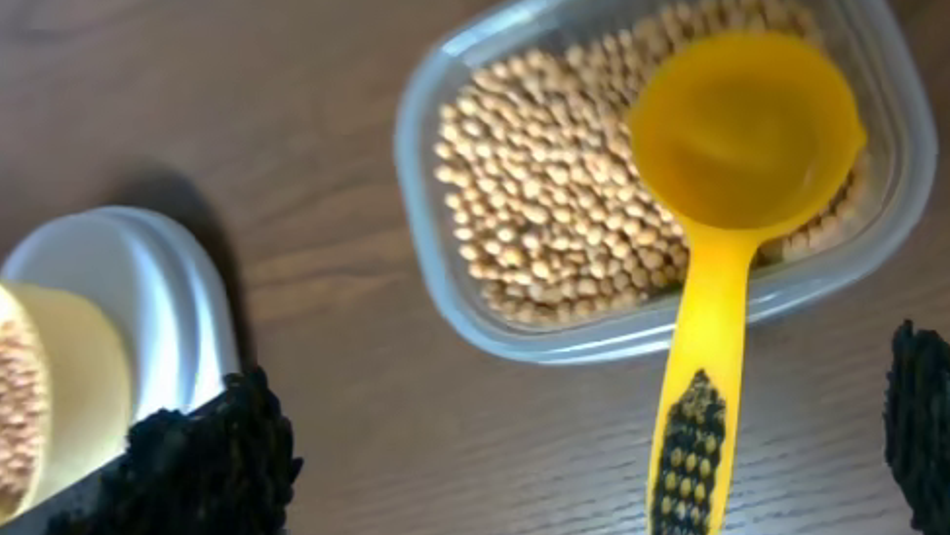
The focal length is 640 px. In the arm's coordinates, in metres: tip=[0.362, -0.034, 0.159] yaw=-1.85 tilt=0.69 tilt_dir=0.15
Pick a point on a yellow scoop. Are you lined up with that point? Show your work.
Yellow scoop: pixel (738, 153)
Where the gripper would land, going straight down: (665, 371)
Gap right in the image ~ 0.021 m
Gap up in the image ~ 0.065 m
Image right, in the arm's axes = (cos(yaw), sin(yaw)) = (cos(-1.85), sin(-1.85)) = (-0.276, -0.961)
Image up, in the arm's axes = (-sin(yaw), cos(yaw)) = (0.961, -0.276)
Move = gap right * image right + gap up * image up = 0.021 * (-0.276, -0.961) + 0.065 * (0.961, -0.276) = (0.057, -0.038) m
Goal = tip + move = (0.362, -0.034) + (0.057, -0.038) = (0.419, -0.072) m
Length of the move = sqrt(0.057**2 + (-0.038)**2) = 0.069 m
Lined up (within 0.02 m)? 0.069 >= 0.02, so no
